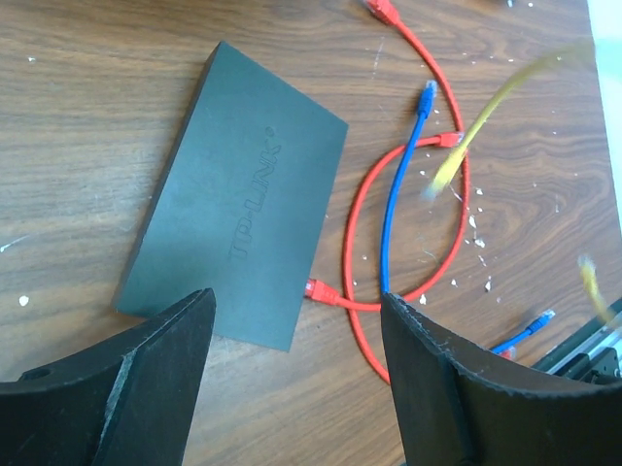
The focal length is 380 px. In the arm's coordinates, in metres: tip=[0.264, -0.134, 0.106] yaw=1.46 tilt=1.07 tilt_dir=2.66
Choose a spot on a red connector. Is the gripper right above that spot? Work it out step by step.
Red connector: at (392, 18)
Going straight down, the gripper lands at: (229, 293)
Gap right in the image ≈ 0.144 m
Gap up in the image ≈ 0.230 m
Image right, in the arm's axes = (cos(yaw), sin(yaw)) = (cos(1.46), sin(1.46)) = (0.111, 0.994)
Image up, in the arm's axes = (-sin(yaw), cos(yaw)) = (-0.994, 0.111)
Move = gap right × image right + gap up × image up = 0.144 × (0.111, 0.994) + 0.230 × (-0.994, 0.111) = (-0.213, 0.169) m
New position = tip + move = (0.264, -0.134) + (-0.213, 0.169) = (0.051, 0.035) m
Distance to move = √((-0.213)² + 0.169²) = 0.272 m
Lined up (within 0.02 m)? 0.272 ≥ 0.02, so no
